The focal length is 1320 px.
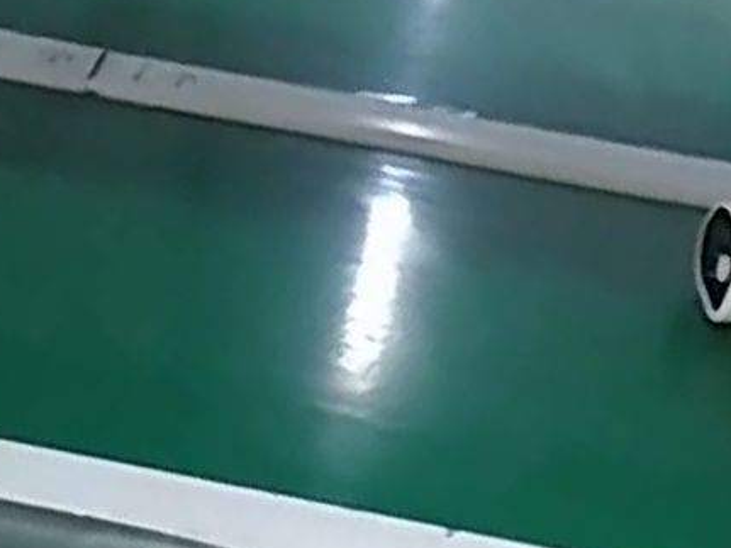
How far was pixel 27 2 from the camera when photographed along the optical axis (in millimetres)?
966

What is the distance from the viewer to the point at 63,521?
49.7 centimetres

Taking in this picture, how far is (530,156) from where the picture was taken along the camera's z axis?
786 mm

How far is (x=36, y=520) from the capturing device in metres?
0.495

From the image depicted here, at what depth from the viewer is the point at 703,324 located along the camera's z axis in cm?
69.6
